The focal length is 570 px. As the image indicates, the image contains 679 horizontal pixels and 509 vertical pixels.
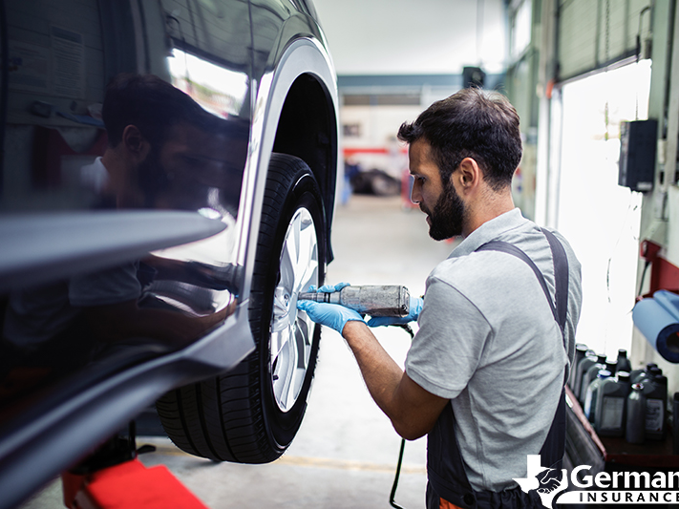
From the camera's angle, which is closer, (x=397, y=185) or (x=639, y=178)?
(x=639, y=178)

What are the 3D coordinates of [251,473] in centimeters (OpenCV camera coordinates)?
(-44, 108, 279)

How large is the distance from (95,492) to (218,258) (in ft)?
1.29

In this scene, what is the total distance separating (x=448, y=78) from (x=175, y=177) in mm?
14711

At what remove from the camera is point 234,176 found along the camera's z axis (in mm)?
918

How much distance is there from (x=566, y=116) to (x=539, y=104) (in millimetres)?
1245

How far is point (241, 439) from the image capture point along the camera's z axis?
1196 mm

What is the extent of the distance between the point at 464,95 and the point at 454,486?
96 centimetres

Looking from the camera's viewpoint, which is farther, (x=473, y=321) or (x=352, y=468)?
(x=352, y=468)

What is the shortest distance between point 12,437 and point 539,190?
7.44 m

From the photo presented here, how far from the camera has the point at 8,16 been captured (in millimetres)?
528

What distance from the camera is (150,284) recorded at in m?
0.73

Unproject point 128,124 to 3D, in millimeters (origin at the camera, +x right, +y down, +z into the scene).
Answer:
(-258, -159, 688)

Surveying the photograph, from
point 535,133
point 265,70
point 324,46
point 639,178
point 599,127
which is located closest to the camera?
point 265,70

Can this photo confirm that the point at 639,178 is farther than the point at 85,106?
Yes

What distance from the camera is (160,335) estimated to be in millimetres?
755

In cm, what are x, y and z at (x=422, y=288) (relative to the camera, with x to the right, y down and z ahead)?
(87, 36, 592)

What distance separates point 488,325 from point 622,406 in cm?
158

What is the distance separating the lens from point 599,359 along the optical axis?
274cm

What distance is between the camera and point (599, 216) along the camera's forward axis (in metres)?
4.85

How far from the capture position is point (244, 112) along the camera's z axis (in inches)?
37.0

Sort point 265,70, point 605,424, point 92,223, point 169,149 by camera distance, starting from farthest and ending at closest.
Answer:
point 605,424 → point 265,70 → point 169,149 → point 92,223

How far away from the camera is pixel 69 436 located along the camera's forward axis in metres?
0.55
